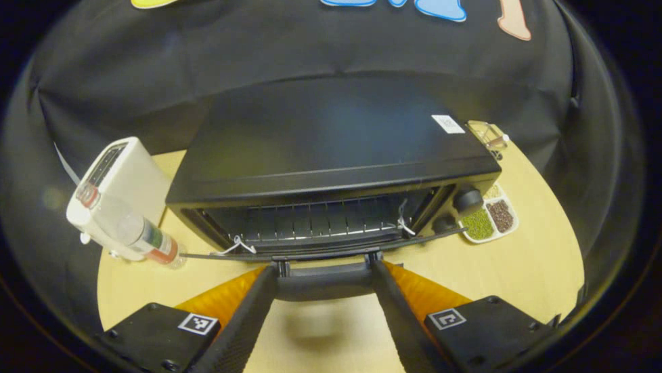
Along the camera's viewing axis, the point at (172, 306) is 21 centimetres out.
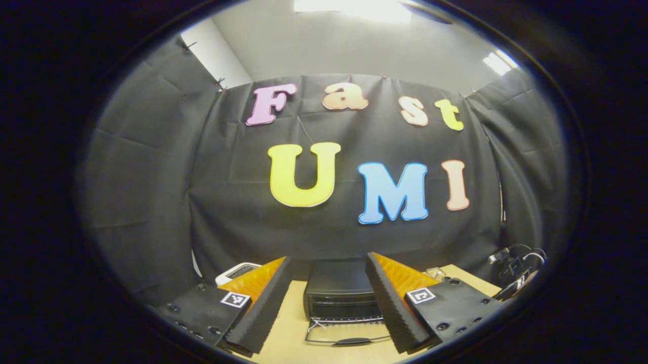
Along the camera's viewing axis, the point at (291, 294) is 54 centimetres out.
